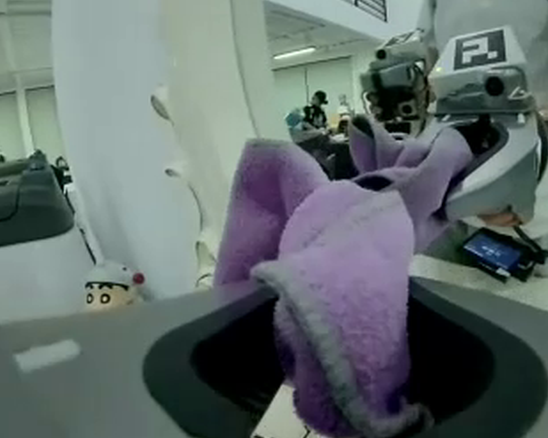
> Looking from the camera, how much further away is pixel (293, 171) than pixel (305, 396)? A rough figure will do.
I'd say 24 millimeters.
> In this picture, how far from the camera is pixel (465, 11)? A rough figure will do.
Roughly 326 millimeters.
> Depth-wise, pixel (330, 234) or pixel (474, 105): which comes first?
Looks like pixel (330, 234).
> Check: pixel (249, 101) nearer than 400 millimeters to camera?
yes
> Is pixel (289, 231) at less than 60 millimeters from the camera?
no
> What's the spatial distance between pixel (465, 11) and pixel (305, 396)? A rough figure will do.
It's about 624 millimeters.
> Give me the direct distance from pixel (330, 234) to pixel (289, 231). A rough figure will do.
They're about 18 millimeters apart.
